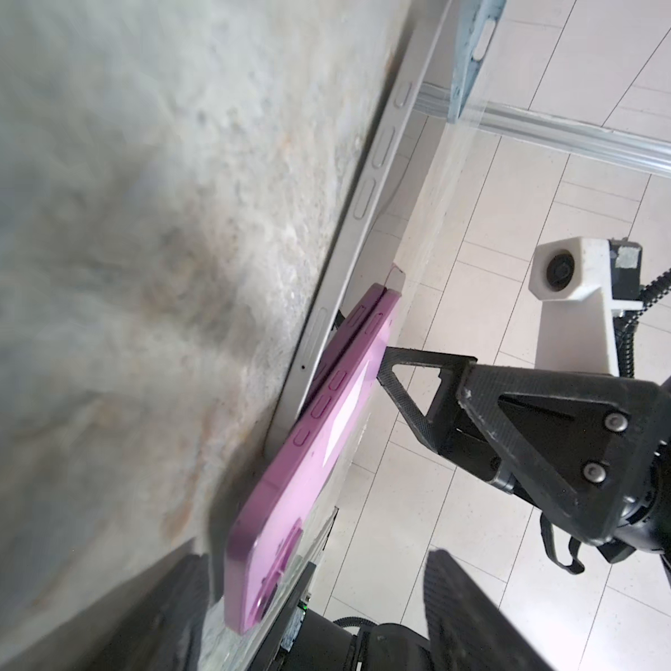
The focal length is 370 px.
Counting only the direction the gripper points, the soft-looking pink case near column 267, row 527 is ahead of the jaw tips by 0.8 centimetres.
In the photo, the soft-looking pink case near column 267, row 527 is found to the left of the gripper.
